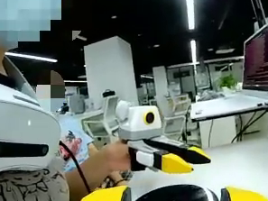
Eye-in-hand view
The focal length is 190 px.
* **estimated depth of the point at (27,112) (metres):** 0.17
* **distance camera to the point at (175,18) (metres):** 4.21
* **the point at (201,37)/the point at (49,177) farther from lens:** point at (201,37)
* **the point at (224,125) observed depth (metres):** 1.88
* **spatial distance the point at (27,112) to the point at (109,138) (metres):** 2.80
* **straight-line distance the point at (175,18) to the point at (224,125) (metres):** 3.25
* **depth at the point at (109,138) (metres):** 2.91
